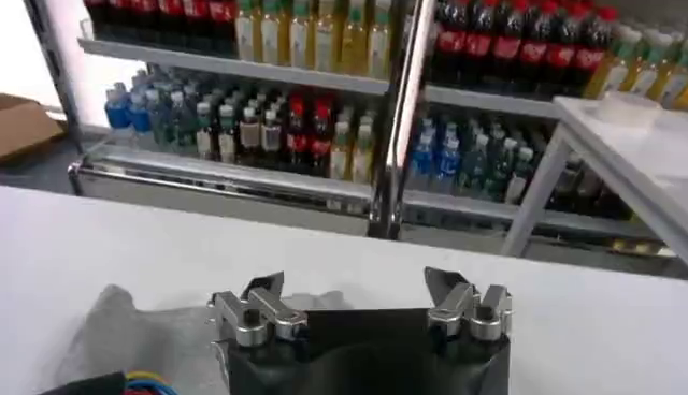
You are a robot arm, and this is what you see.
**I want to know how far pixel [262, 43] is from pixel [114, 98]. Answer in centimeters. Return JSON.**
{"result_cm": 53.6}

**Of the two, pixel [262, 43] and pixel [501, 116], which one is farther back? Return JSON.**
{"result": "pixel [501, 116]"}

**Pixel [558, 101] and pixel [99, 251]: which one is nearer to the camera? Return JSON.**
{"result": "pixel [99, 251]"}

